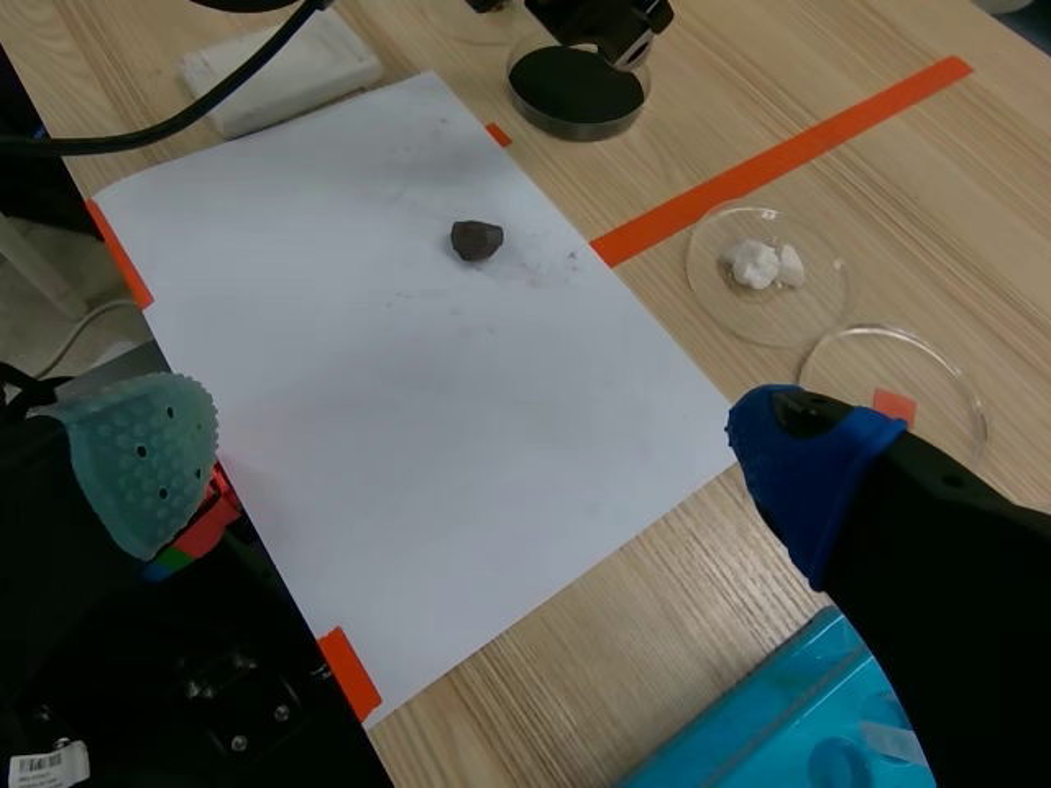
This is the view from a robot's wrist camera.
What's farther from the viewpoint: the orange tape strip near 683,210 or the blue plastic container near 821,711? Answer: the orange tape strip
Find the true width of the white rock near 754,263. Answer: 2.5 centimeters
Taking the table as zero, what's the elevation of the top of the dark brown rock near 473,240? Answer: 1.6 centimeters
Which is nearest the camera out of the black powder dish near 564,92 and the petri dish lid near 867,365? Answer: the petri dish lid
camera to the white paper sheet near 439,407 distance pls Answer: 30.3 centimeters
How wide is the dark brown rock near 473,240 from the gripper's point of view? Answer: 2.7 centimeters
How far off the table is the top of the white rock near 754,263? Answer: 1.6 centimeters
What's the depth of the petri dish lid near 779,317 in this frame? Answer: 34.1 centimeters
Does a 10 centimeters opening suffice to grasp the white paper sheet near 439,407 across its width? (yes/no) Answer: no
